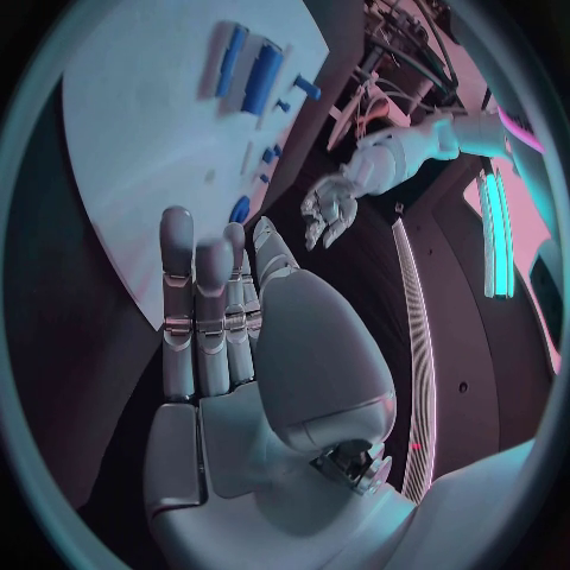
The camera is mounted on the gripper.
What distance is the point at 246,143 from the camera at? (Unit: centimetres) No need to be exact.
20

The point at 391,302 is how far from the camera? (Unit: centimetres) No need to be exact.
150

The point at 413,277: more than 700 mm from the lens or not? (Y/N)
Y

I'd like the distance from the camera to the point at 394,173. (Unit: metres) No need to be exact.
0.28

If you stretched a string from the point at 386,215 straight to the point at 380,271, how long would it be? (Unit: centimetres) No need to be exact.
149

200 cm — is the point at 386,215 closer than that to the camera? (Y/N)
N

